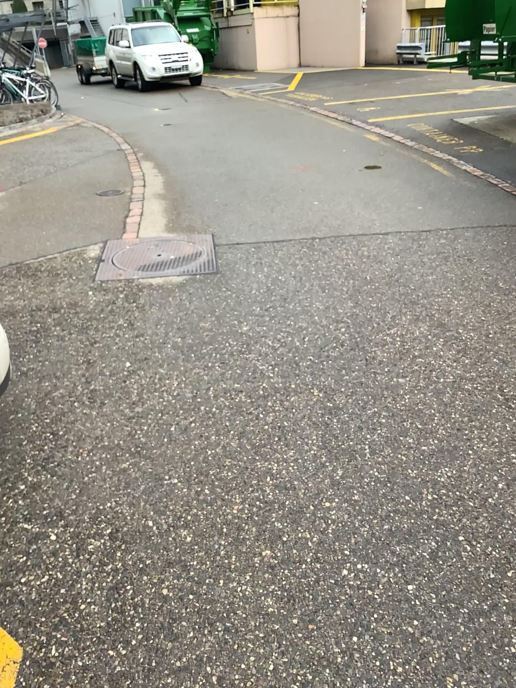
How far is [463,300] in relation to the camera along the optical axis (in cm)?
346

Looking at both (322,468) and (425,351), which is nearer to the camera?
(322,468)

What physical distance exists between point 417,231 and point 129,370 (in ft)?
8.77

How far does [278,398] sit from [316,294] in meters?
1.13

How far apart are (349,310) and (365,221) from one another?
1.61 meters

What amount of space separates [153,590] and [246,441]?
0.76m

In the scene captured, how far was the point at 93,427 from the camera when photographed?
249cm

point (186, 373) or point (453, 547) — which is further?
point (186, 373)

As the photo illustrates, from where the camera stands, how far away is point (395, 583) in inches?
69.4

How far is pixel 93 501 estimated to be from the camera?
210 cm

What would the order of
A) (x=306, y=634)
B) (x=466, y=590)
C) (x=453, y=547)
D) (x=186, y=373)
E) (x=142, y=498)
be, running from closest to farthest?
(x=306, y=634) → (x=466, y=590) → (x=453, y=547) → (x=142, y=498) → (x=186, y=373)

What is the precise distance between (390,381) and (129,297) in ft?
5.76

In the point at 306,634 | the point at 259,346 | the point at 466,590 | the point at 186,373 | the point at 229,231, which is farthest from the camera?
the point at 229,231

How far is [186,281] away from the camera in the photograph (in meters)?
3.84

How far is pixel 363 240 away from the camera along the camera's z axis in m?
4.41

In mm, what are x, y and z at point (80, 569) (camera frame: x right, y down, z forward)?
(-559, 709, 1840)

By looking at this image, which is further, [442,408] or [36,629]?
[442,408]

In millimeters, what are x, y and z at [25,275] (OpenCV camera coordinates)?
(-1600, -472, 4004)

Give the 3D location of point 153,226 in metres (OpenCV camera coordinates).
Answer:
(-0.86, -0.97, 4.81)

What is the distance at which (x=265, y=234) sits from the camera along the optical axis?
180 inches

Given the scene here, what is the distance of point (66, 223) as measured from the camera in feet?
16.1

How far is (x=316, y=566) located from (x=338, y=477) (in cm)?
43

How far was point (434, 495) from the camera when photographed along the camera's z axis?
207cm
